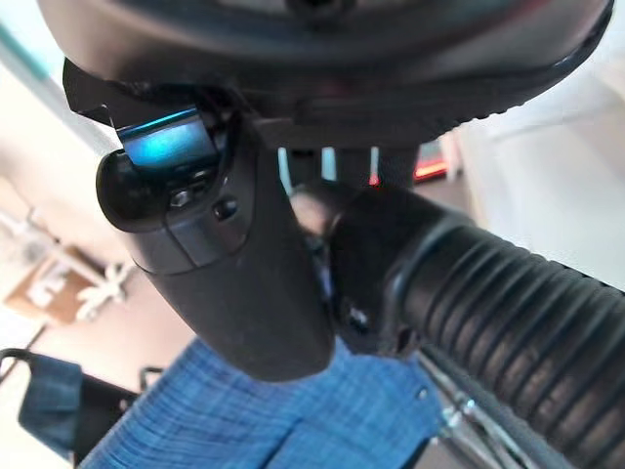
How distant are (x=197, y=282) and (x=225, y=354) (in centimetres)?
3.7

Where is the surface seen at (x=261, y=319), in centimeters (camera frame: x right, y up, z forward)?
(-1.6, -2.4, 9.3)

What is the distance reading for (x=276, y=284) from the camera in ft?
0.289

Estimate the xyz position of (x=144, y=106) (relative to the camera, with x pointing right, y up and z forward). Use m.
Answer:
(-0.039, 0.032, 0.068)

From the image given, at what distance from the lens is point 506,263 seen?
0.073 m

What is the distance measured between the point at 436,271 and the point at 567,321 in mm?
29

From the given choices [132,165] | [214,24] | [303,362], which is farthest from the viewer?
[303,362]

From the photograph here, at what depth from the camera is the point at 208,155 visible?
0.071 m

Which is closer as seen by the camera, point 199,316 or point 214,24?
point 214,24

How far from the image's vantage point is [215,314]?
8.9 centimetres

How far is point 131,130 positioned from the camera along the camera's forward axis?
0.225 ft

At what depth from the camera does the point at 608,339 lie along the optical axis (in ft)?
0.221

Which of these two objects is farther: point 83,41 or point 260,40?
point 83,41

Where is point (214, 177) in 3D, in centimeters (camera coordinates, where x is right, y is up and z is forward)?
(-2.3, 1.6, 7.0)

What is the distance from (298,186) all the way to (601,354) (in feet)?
0.347

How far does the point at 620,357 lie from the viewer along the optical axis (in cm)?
6.9

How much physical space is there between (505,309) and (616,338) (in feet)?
0.091

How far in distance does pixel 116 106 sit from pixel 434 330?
0.097m

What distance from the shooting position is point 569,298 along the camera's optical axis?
0.073m

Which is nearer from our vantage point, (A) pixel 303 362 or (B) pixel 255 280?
(B) pixel 255 280

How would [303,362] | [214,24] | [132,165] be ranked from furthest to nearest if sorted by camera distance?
[303,362] > [132,165] > [214,24]

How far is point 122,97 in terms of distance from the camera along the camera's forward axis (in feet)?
0.224

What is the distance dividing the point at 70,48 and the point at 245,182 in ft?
0.196
